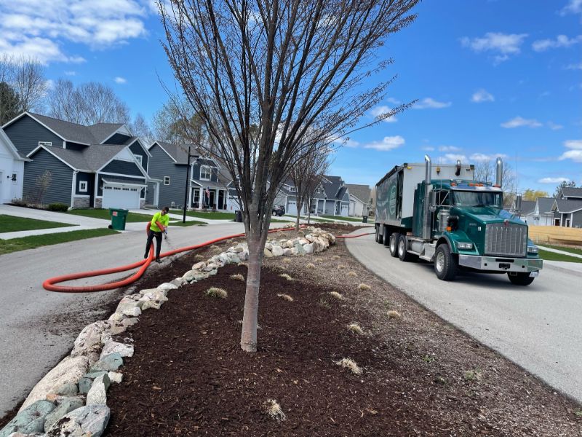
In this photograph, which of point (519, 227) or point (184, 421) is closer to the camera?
point (184, 421)

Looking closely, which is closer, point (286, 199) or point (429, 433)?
point (429, 433)

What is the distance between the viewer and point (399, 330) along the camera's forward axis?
21.3 ft

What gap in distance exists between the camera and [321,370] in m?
4.27

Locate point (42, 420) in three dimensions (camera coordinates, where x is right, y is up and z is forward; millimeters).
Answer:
(-1736, -1411, 2982)

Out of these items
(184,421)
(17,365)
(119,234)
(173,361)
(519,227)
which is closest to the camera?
(184,421)

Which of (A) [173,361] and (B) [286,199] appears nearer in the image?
(A) [173,361]

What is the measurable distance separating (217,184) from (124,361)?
4578cm

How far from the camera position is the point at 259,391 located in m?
3.59

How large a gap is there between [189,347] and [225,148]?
6.75 feet

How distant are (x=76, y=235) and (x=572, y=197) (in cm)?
7356

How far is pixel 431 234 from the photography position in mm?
13492

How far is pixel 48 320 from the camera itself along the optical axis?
646 centimetres

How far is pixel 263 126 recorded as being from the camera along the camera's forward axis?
4.15 m

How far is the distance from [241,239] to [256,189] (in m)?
14.2

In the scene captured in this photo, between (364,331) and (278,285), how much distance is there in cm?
241

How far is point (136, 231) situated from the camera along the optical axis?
803 inches

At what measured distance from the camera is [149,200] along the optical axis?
46500 millimetres

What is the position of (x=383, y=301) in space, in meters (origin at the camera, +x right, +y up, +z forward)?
(1.79, -1.62, 8.30)

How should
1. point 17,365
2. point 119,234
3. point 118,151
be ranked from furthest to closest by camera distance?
point 118,151 → point 119,234 → point 17,365

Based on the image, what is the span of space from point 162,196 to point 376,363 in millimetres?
45829

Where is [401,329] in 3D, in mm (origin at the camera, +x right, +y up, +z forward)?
(1689, -1701, 6543)

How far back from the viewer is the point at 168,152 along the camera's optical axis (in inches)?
1868
